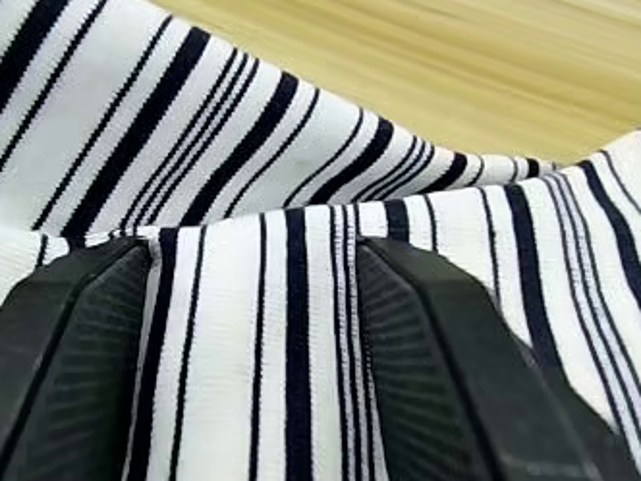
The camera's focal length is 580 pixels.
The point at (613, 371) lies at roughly 3.9 inches from the camera.
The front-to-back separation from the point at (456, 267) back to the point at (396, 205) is 1.4 inches.
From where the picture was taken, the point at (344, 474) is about 3.4 inches away.
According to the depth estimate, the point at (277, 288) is 3.8 inches from the camera.
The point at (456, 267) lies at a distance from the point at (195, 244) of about 1.7 inches.
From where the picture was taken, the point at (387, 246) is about 3.6 inches away.
